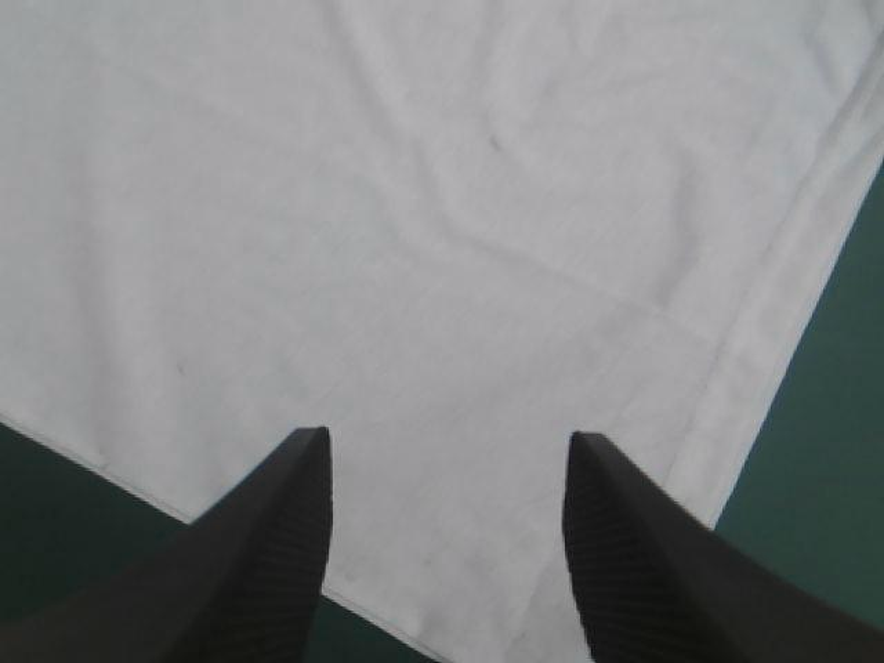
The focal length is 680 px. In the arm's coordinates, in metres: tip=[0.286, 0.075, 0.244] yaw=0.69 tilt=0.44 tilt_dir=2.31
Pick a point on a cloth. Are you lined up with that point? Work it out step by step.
Cloth: at (456, 234)
Spot straight below the gripper: (449, 408)
Gap right in the image ≈ 0.002 m
Gap up in the image ≈ 0.073 m
Image right, in the arm's axes = (cos(yaw), sin(yaw)) = (cos(0.69), sin(0.69)) = (0.771, 0.637)
Image up, in the arm's axes = (-sin(yaw), cos(yaw)) = (-0.637, 0.771)
Move = gap right · image right + gap up · image up = 0.002 · (0.771, 0.637) + 0.073 · (-0.637, 0.771) = (-0.045, 0.058) m
New position = tip + move = (0.286, 0.075) + (-0.045, 0.058) = (0.241, 0.133) m
Length of the move = √((-0.045)² + 0.058²) = 0.073 m
Lined up (within 0.02 m)? 0.073 ≥ 0.02, so no
